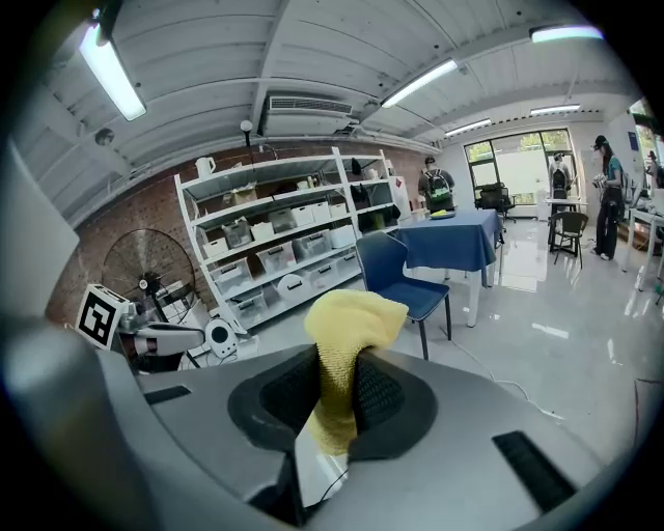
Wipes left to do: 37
1. Depth to the yellow cloth @ (x=348, y=317), please. Measure in m. Round it. Return JSON.
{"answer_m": 0.1}
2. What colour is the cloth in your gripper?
Yellow.
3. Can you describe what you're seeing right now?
My gripper is holding a cloth in a bright workshop-like room with storage shelves, a covered table, a chair and a few people in the background.
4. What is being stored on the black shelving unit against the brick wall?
The shelving unit is white; it holds bins and boxes.
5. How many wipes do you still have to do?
I have 37 wipes left to do.
